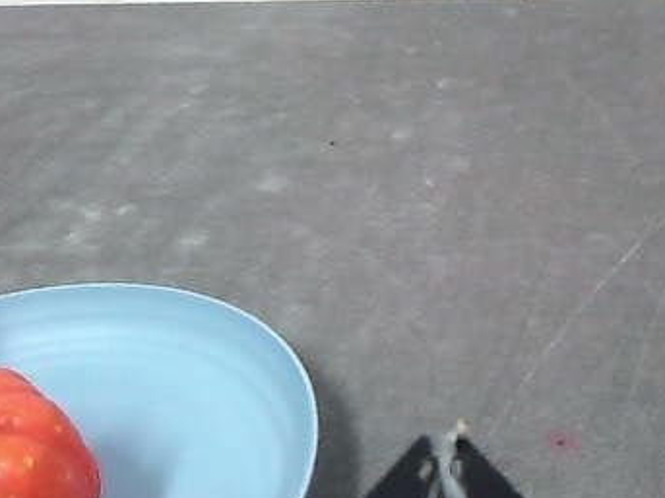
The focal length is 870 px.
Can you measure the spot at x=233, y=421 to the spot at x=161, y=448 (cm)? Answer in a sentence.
The 3D distance between the spot at x=233, y=421 and the spot at x=161, y=448 comes to 2.5 cm.
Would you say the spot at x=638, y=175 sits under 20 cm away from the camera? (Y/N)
N
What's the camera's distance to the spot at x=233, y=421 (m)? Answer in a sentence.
The estimated depth of the spot at x=233, y=421 from the camera is 0.309 m.
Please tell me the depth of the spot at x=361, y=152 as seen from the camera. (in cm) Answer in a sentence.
Along the camera's viewing axis, the spot at x=361, y=152 is 49.3 cm out.
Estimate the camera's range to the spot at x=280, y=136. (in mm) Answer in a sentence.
From where the picture was taken, the spot at x=280, y=136 is about 522 mm away.
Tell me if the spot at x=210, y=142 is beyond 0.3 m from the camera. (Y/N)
Y
